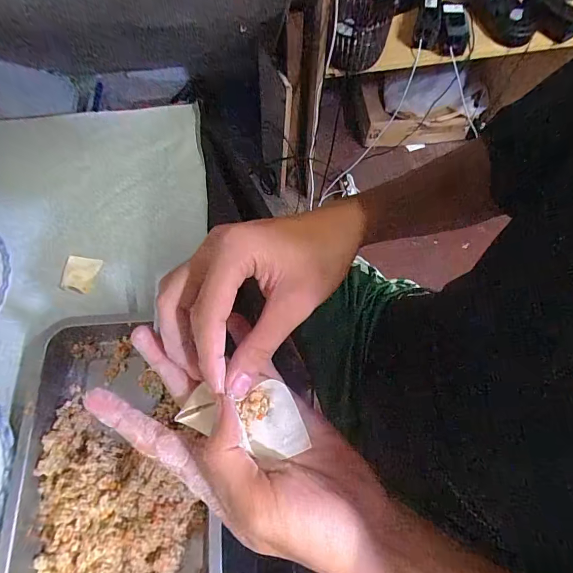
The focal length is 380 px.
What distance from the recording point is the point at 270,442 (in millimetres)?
225

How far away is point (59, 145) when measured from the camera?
59.5 centimetres

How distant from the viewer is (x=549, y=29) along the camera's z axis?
41.08 inches

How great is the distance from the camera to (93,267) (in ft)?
1.674

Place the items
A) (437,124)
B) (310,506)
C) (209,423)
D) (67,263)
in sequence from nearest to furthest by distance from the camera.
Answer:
(310,506), (209,423), (67,263), (437,124)

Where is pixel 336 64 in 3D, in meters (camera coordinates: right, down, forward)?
(0.126, -0.560, 0.945)

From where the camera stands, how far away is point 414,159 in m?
1.578

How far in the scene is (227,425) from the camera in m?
0.204

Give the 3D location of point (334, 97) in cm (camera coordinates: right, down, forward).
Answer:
(16.7, -66.2, 131.2)

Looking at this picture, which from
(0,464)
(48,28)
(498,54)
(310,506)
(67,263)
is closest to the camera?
(310,506)

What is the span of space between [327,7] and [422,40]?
33.3 cm

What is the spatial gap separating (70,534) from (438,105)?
152.6 cm

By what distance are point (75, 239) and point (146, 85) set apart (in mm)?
1325

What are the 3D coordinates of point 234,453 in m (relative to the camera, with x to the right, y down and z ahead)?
(-0.027, 0.087, 0.196)

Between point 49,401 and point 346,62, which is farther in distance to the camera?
point 346,62

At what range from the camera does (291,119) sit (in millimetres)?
1198

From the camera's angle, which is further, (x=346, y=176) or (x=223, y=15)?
(x=346, y=176)

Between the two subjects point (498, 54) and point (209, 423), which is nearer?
point (209, 423)

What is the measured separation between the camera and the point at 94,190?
56.7 cm

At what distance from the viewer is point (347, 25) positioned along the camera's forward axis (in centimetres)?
87.3

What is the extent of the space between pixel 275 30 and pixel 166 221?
61.4 cm

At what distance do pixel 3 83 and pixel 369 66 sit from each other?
1306 millimetres

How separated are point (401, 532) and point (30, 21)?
5.439 ft
